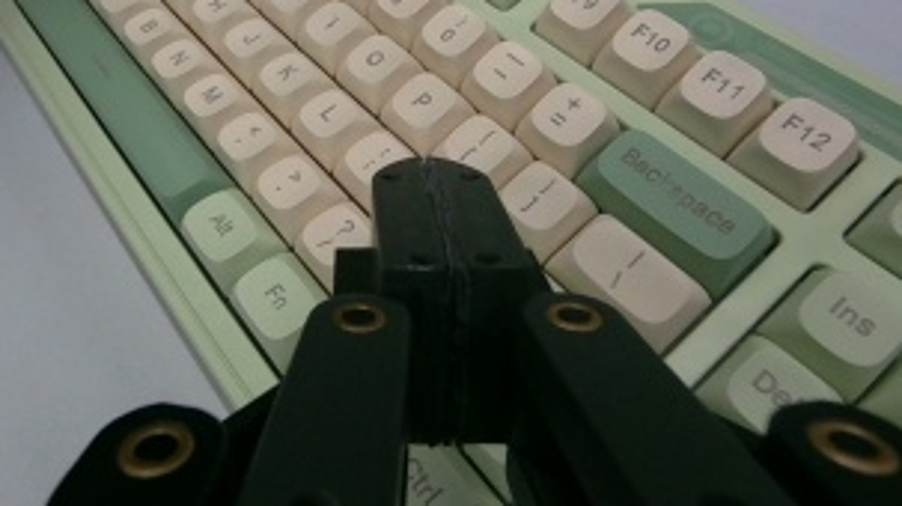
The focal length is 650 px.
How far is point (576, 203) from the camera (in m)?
0.14
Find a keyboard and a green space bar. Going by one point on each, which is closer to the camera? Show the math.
Keyboard: pixel (284, 22), depth ≈ 18.6 cm
Green space bar: pixel (171, 159), depth ≈ 16.4 cm
Comparison: 16.4 < 18.6
Answer: green space bar
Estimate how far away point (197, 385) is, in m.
0.16
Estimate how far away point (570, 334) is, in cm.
6.4
